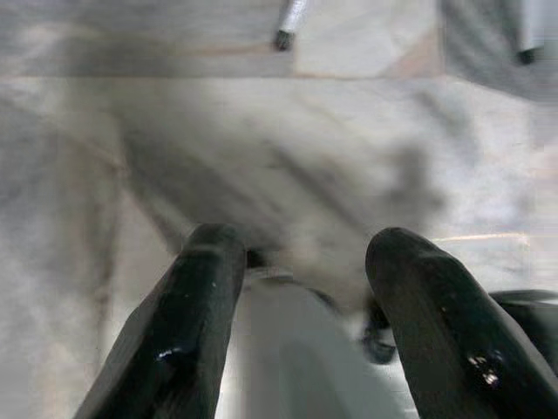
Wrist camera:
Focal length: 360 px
Q1. From the camera, how far is pixel (x=443, y=187)?
A1. About 677 mm.

Q2. From the camera, how far is pixel (x=290, y=238)?
A2. About 629 mm.

Q3. From the camera, how far is pixel (x=33, y=380)?
A3. About 569 mm.

Q4. From the camera, how far is pixel (x=511, y=275)?
A4. About 696 mm.

Q5. From the camera, how far is pixel (x=488, y=210)?
A5. About 692 mm.

